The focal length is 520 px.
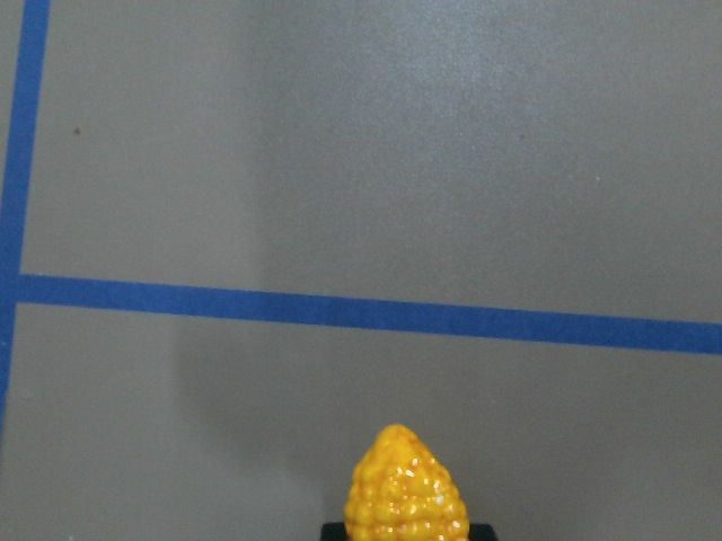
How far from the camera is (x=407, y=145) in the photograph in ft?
0.581

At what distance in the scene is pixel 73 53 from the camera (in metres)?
0.187

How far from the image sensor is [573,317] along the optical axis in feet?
0.559

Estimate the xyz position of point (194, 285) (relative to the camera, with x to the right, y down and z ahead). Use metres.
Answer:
(-0.057, 0.006, 0.180)

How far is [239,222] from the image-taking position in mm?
180

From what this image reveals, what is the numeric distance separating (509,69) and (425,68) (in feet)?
0.092

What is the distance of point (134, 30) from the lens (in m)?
0.186

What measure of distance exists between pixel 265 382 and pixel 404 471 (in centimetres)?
5.8

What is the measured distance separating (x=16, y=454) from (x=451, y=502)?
0.493 ft

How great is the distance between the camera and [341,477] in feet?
0.567

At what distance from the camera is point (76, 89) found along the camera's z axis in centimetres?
18.6

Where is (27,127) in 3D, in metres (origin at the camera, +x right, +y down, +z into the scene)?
(-0.120, -0.051, 0.186)

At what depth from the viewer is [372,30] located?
180 mm

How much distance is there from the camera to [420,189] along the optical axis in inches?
6.93

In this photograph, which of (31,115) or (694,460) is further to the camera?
(31,115)

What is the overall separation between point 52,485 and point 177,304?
7.6 cm

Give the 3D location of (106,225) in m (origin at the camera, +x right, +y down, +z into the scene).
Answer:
(-0.089, -0.015, 0.183)

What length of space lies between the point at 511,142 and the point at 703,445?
0.116m

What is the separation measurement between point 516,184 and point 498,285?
3.5 cm
